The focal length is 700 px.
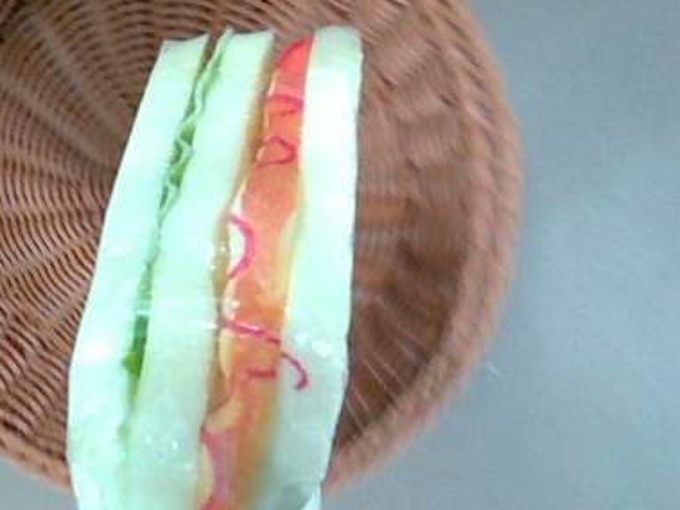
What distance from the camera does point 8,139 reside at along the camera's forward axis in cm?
31.6

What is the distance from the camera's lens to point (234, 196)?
13.4 centimetres

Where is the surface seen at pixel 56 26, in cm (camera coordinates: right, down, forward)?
(-12.7, -10.3, 30.1)

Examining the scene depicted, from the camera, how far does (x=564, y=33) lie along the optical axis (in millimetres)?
302

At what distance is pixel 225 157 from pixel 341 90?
0.103ft

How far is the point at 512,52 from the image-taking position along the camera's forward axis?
1.003 ft

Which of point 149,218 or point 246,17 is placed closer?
point 149,218

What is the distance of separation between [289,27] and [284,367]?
0.691 ft

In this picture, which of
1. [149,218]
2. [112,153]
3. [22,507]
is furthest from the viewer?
[22,507]

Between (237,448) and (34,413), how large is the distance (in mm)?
259

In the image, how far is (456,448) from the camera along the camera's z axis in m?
0.363

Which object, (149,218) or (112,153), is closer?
(149,218)

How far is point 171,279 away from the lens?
124 millimetres

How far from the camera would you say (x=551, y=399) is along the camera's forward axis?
13.85 inches

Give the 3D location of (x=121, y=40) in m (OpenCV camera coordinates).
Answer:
(-0.097, -0.095, 0.301)

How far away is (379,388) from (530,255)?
0.093m

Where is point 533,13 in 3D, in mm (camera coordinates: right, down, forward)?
(80, -100, 301)

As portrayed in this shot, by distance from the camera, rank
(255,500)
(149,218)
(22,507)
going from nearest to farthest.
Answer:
(255,500) < (149,218) < (22,507)

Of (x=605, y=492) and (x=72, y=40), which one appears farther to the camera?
(x=605, y=492)

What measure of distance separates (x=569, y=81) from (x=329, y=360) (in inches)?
9.01

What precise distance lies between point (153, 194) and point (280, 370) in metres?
0.047

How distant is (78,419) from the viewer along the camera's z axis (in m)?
0.116

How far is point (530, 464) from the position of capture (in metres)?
0.363
